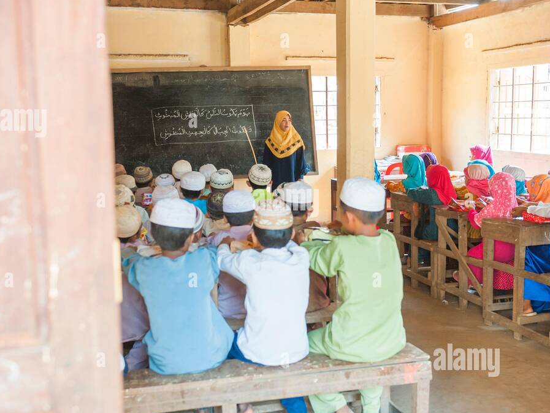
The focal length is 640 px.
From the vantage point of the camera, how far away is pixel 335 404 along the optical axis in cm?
262

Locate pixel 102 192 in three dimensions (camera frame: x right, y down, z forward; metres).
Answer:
(-0.30, -0.02, 1.10)

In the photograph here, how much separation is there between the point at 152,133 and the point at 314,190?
3.18 metres

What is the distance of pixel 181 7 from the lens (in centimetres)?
854

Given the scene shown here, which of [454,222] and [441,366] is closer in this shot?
[441,366]

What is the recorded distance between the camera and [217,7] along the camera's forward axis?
8.67m

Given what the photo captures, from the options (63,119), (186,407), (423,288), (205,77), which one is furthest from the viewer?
(205,77)

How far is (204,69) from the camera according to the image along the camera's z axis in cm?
730

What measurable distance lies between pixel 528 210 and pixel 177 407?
2817 mm

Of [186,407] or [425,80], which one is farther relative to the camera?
[425,80]

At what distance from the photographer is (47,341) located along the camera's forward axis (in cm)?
112

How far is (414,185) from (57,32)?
4953 millimetres

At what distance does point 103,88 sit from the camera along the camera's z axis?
1099 millimetres

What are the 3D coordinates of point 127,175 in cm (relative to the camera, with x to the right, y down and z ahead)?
(-125, -26, 550)

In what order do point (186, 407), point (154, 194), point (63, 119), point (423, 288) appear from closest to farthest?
1. point (63, 119)
2. point (186, 407)
3. point (154, 194)
4. point (423, 288)

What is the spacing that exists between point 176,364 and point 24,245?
136 centimetres

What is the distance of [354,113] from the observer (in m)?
4.08

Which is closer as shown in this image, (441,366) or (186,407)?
(186,407)

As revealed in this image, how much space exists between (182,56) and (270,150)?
3007mm

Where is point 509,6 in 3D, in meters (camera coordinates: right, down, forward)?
(3.02, -2.57, 8.32)

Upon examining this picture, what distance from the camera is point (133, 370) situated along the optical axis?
2.45 m

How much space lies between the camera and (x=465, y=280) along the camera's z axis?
186 inches

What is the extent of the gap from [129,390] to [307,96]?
5.51m
